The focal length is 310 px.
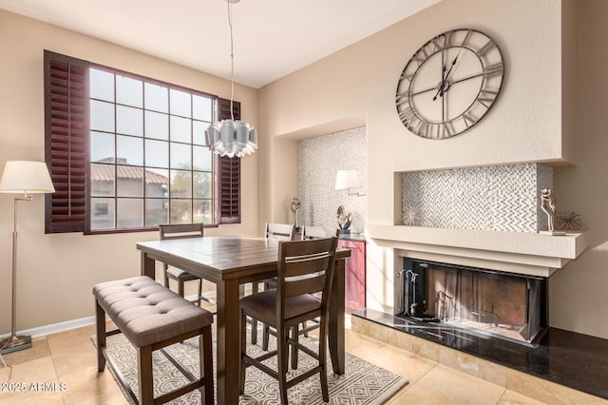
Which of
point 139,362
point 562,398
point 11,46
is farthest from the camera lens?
point 11,46

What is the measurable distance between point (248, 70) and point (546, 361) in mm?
4059

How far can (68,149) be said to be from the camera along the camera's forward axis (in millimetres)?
2979

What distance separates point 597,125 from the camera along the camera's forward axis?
235cm

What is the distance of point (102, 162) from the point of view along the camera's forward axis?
328 centimetres

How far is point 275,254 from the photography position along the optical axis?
81.0 inches

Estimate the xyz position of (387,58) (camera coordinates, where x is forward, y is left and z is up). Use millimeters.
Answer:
(3002, -799, 1383)

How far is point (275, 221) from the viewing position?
4.32 metres

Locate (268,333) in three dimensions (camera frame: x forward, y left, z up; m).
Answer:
(2.41, 0.28, -1.01)

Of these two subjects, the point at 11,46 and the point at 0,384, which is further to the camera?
the point at 11,46

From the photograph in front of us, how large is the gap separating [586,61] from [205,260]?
314cm

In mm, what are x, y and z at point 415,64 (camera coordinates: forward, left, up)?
(2775, -992, 1228)

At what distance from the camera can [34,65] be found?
285 cm

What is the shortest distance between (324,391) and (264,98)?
3792 mm

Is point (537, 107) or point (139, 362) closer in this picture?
point (139, 362)

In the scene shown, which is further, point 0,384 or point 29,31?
point 29,31

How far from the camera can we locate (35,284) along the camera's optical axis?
2.87m

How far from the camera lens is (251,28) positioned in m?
3.02

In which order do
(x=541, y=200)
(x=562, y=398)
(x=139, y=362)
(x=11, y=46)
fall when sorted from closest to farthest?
(x=139, y=362) < (x=562, y=398) < (x=541, y=200) < (x=11, y=46)

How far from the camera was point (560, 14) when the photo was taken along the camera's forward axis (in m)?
2.04

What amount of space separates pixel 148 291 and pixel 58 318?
1.70 meters

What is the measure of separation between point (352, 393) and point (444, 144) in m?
1.98

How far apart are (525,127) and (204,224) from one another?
342cm
